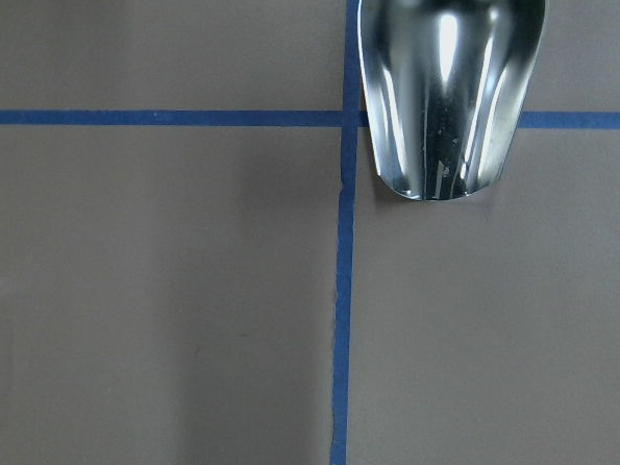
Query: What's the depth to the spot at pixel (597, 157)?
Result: 286 mm
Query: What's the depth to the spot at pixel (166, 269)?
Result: 313 mm
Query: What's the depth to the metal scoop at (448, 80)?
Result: 270 mm
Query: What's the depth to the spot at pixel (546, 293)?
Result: 289 mm
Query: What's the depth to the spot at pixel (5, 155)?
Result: 324 mm
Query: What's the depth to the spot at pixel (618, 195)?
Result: 285 mm
